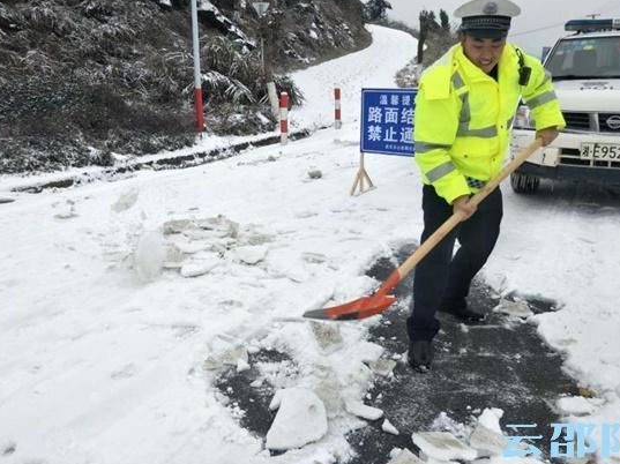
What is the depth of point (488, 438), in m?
2.359
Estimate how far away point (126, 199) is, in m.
5.488
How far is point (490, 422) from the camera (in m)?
2.527
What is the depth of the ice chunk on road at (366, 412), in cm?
255.7
